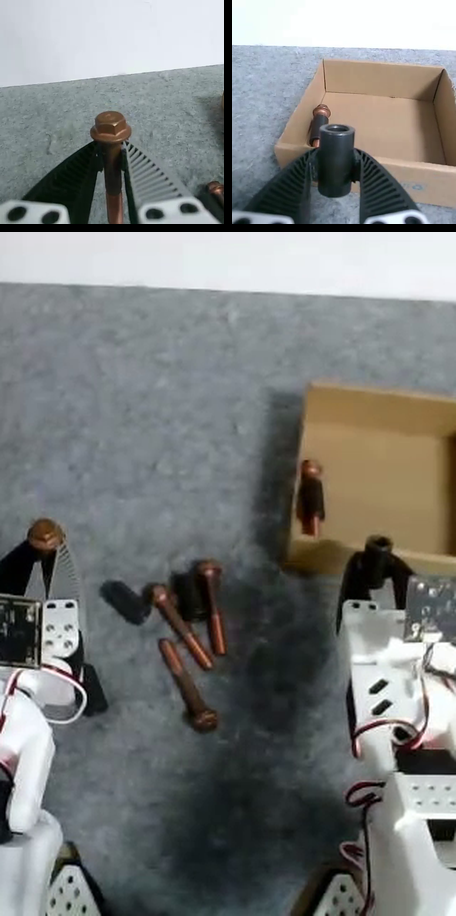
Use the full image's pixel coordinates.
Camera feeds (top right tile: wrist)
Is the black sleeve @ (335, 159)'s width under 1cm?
nope

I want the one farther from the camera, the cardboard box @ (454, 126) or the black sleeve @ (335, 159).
the cardboard box

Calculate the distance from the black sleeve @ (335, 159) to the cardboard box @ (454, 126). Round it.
~14cm

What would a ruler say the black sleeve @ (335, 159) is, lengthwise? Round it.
~4cm

